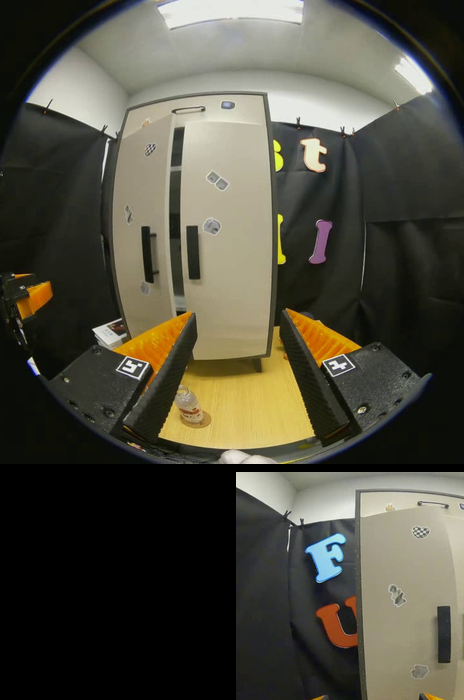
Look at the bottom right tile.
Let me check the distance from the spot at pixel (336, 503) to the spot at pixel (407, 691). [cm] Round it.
Roughly 170 cm.
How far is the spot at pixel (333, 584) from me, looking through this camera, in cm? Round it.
107 cm.
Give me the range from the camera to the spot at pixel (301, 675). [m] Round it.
It's roughly 1.00 m from the lens.
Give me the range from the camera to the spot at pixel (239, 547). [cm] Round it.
Its depth is about 70 cm.
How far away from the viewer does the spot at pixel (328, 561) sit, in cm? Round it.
It's roughly 109 cm from the lens.
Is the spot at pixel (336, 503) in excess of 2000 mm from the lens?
no
